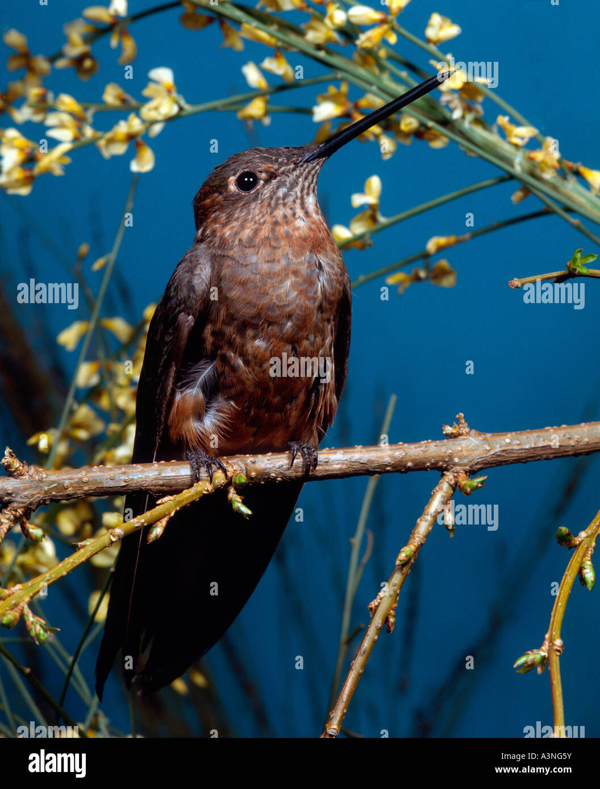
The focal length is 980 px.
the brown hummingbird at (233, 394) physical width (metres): 0.05
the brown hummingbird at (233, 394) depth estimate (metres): 0.25
